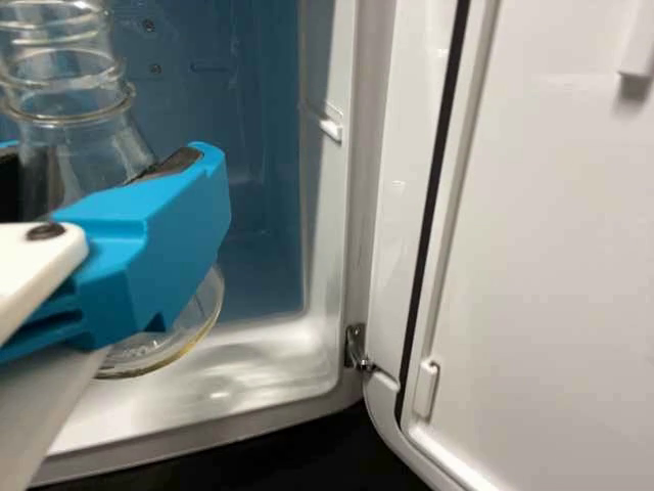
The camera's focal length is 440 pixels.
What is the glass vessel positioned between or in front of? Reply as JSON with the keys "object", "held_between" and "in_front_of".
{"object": "clear glass flask", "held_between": "your blue gripper jaws", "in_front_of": "open compartment with a blue interior"}
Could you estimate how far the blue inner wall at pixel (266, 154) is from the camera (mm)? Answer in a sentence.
The image puts the blue inner wall at pixel (266, 154) at a depth of 407 mm.
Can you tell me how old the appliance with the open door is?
No, the photo can't show its age
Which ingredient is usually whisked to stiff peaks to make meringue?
Egg whites
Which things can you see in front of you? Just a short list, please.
Glass flask, blue and white gripper, open white door, metal hinge, blue-lined compartment
